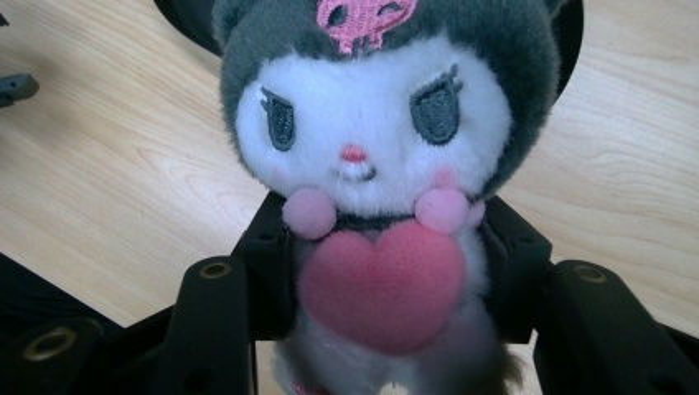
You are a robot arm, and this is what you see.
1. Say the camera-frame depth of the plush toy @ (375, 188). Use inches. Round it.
Somewhere near 3 in.
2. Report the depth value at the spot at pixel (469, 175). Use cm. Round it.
Close to 7 cm.
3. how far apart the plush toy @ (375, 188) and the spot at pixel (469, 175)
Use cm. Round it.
Approximately 2 cm.
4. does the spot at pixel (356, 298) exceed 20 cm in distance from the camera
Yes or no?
No.
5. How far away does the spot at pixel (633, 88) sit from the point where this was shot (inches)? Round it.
Around 9 in.
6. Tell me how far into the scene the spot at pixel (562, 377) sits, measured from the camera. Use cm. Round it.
Somewhere near 6 cm.
